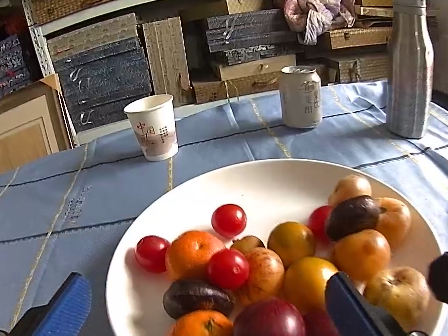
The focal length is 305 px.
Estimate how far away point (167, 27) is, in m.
1.12
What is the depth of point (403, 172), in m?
0.31
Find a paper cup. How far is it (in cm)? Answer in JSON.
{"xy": [152, 131], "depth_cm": 41.3}
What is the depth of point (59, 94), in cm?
107.9
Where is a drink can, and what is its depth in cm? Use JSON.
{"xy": [300, 97], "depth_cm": 41.3}
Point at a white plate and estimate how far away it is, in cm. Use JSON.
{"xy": [261, 190], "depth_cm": 30.8}
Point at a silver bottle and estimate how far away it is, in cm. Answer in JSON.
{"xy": [409, 65], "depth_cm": 32.3}
